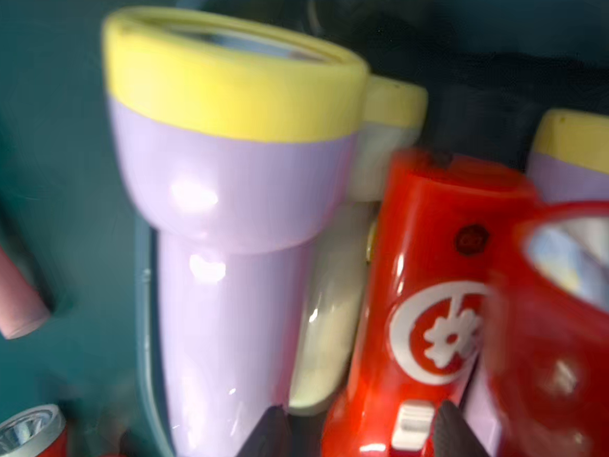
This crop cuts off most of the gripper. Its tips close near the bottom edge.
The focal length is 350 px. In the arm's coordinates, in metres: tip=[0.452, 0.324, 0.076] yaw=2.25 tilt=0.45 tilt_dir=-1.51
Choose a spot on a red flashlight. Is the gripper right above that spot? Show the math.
Red flashlight: at (423, 313)
Spot straight below the gripper: (375, 419)
Gap right in the image ≈ 0.013 m
Gap up in the image ≈ 0.035 m
Image right, in the arm's axes = (cos(yaw), sin(yaw)) = (cos(2.25), sin(2.25)) = (-0.628, 0.778)
Image up, in the arm's axes = (-sin(yaw), cos(yaw)) = (-0.778, -0.628)
Move = gap right × image right + gap up × image up = 0.013 × (-0.628, 0.778) + 0.035 × (-0.778, -0.628) = (-0.035, -0.012) m
Goal = tip + move = (0.452, 0.324) + (-0.035, -0.012) = (0.417, 0.312) m
Distance to move = √((-0.035)² + (-0.012)²) = 0.037 m
Lined up (within 0.02 m)? 0.037 ≥ 0.02, so no
